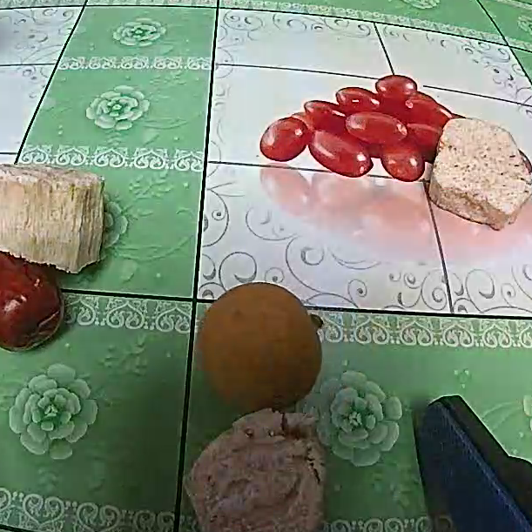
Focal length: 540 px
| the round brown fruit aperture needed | 25 mm |
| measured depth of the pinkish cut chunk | 92 mm |
